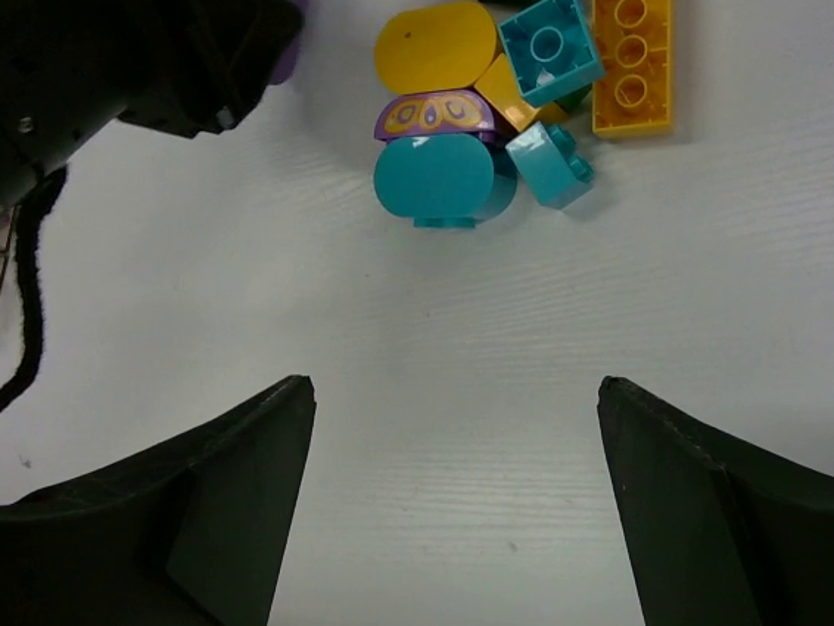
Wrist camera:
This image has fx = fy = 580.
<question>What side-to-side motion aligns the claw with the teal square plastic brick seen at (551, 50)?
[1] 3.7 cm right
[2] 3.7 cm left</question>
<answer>[1] 3.7 cm right</answer>
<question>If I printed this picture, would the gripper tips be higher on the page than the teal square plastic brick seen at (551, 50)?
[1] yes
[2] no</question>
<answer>[2] no</answer>
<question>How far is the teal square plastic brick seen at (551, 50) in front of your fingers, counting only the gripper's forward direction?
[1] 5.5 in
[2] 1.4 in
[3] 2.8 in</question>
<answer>[1] 5.5 in</answer>
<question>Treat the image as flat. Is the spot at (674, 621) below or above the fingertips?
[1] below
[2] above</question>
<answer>[1] below</answer>
